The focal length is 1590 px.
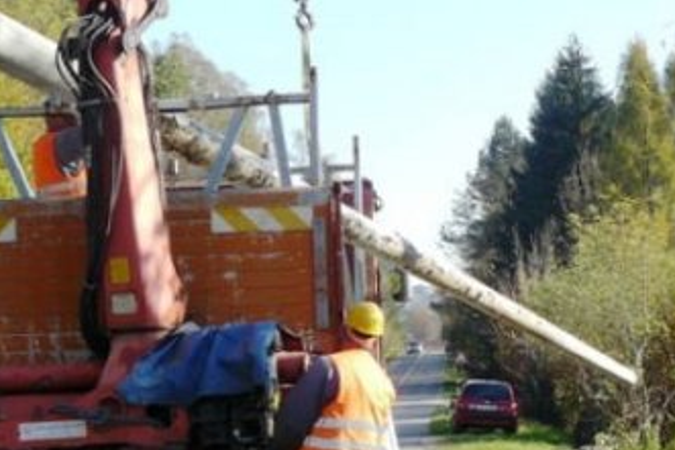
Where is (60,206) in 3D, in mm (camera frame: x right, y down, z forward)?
(-1605, -108, 9444)

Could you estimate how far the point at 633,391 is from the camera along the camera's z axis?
24223 millimetres

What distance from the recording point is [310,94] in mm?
9642

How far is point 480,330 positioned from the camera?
5120 cm

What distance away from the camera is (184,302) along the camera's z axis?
918 cm

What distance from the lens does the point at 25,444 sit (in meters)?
8.88

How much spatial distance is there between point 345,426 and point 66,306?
1.95 meters

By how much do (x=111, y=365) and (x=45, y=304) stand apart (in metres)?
0.79

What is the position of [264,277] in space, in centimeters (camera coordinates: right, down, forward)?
(-42, 30, 923)

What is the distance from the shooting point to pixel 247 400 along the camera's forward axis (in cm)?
856

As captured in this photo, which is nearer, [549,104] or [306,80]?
[306,80]

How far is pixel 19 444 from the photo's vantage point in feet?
29.2

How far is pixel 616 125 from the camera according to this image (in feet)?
188

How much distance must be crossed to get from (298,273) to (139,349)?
1.00m

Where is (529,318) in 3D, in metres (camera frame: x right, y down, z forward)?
(2.19, 1.07, 18.08)

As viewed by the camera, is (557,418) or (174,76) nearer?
(557,418)

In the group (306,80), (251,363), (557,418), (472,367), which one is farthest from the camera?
(472,367)

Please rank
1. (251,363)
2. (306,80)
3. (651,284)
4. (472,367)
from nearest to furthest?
(251,363) < (306,80) < (651,284) < (472,367)

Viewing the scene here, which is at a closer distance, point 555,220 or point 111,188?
point 111,188

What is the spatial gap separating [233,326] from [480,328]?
42.9 m

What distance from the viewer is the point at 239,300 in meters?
9.26

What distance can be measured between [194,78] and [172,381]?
65.6m

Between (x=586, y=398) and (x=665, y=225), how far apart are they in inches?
276
